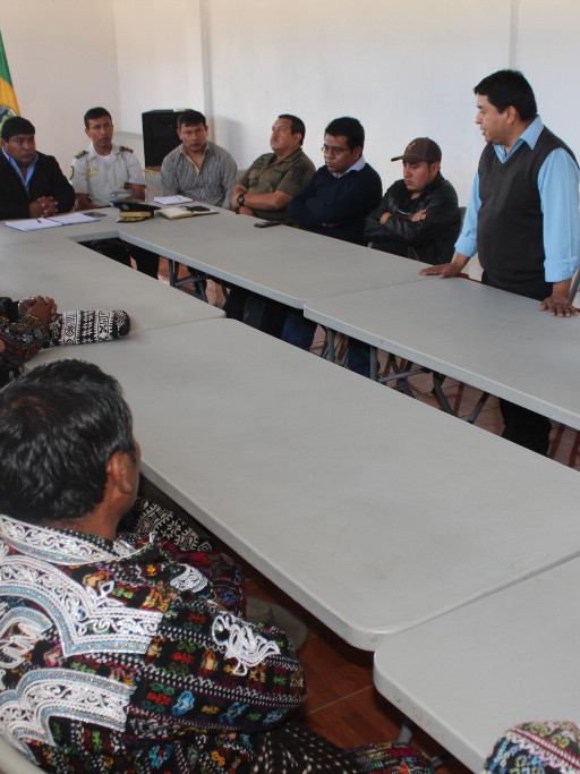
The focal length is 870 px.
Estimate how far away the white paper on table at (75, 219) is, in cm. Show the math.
Endpoints: (45, 219), (98, 219)
Real size ~ 28.4 cm
Size in the image = 98 - 45 = 53 px
Distance from the camera = focal length * real size / size in the image = 870 * 28.4 / 53 = 466.2 cm
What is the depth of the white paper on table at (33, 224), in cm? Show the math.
Endpoints: (6, 226), (59, 222)
Real size ~ 27.8 cm
Size in the image = sqrt((59 - 6)**2 + (226 - 222)**2) = 53 px
Distance from the camera = focal length * real size / size in the image = 870 * 27.8 / 53 = 456.3 cm
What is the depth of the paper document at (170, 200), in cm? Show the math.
Endpoints: (154, 201), (190, 198)
Real size ~ 21.3 cm
Size in the image = sqrt((190 - 154)**2 + (201 - 198)**2) = 36 px
Distance from the camera = focal length * real size / size in the image = 870 * 21.3 / 36 = 514.8 cm
